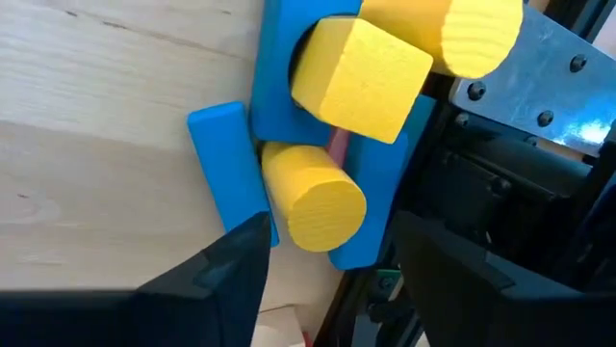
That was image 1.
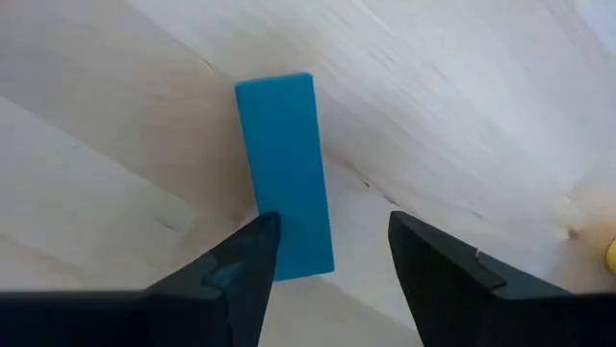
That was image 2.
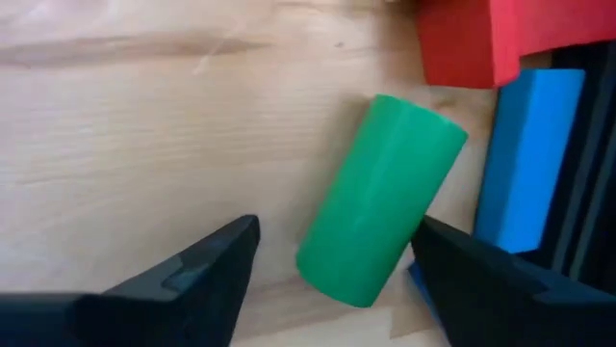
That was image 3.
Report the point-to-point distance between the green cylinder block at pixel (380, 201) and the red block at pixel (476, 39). 49 mm
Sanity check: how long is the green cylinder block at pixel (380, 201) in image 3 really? 57 mm
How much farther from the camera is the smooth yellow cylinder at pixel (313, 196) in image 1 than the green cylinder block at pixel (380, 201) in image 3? 30 mm
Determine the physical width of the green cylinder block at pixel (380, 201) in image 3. 27 mm
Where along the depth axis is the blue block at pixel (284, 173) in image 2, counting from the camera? 98 mm
